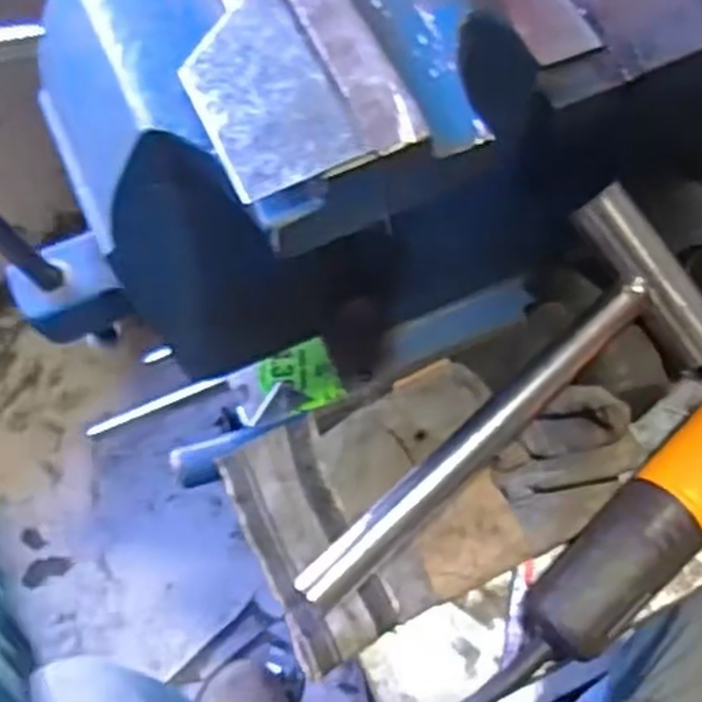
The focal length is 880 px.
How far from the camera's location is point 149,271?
465mm

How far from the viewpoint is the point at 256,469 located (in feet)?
1.821

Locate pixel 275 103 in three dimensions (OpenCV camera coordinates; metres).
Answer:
(-0.027, -0.096, 0.373)

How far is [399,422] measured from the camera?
0.544m

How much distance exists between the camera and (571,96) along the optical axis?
18.00 inches

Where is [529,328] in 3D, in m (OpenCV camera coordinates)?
(0.113, -0.012, 0.543)

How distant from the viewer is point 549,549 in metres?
0.514

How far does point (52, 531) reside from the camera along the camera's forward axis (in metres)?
1.149

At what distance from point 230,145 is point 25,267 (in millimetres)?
189

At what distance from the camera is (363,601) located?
1.697 ft

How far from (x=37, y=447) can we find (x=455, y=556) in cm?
80.9

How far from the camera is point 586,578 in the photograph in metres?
0.467

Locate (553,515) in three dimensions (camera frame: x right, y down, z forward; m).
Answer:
(0.125, 0.101, 0.520)

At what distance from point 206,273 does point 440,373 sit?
0.155 meters

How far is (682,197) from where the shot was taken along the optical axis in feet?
2.132
